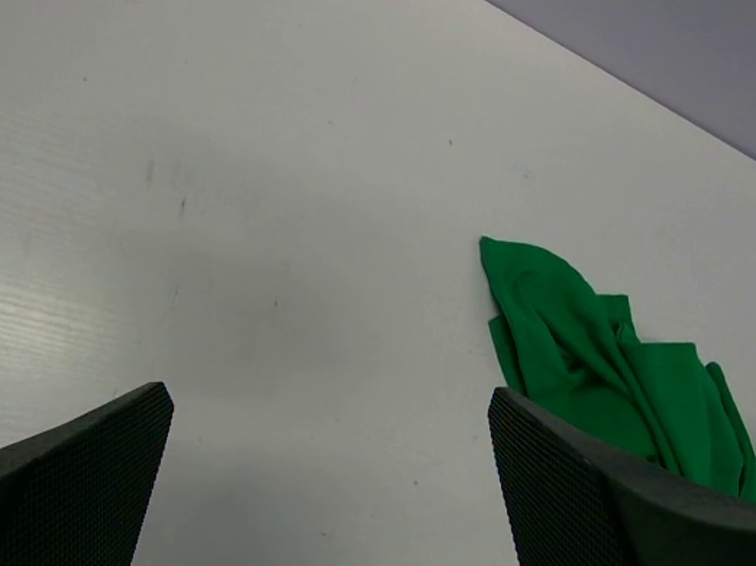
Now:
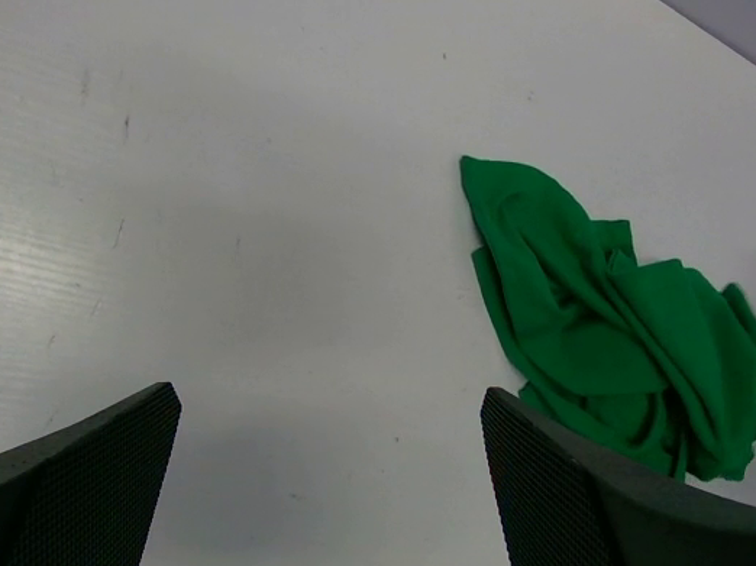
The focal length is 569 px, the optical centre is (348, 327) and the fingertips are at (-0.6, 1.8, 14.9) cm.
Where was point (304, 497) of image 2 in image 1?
[327, 536]
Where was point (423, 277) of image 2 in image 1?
[445, 342]
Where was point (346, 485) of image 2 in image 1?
[369, 526]
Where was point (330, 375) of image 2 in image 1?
[357, 426]
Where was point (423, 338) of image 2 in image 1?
[444, 395]
